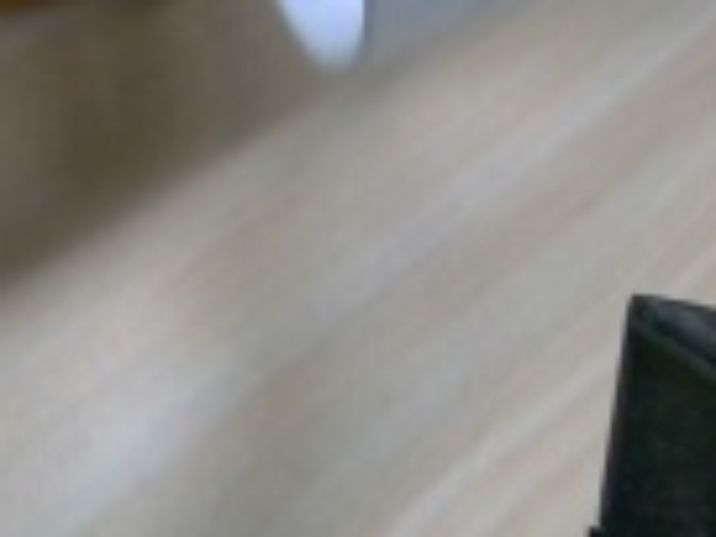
What's the depth to the spot at (x=7, y=297)?
Answer:
0.178 m
What distance separates the spot at (x=697, y=92) from the camera?
Answer:
0.255 m
Give me the range from the camera to the spot at (x=413, y=423).
Answer:
0.187 m
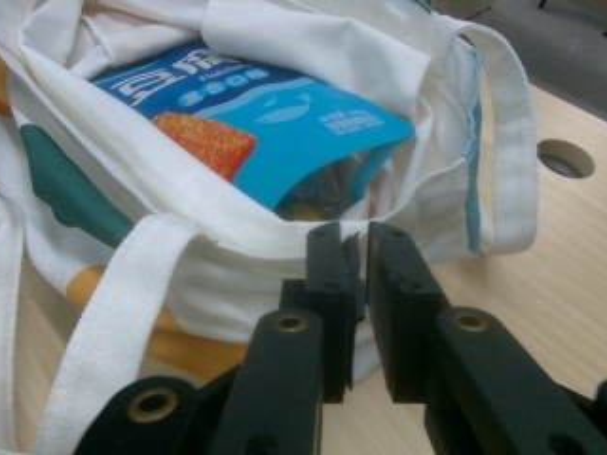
What's the depth to the bag at (x=228, y=275)?
Answer:
0.160 m
What distance separates the spot at (x=556, y=122) from the camera?
Answer:
0.373 m
Give me the range from the camera to the spot at (x=86, y=118).
Answer:
0.203 m
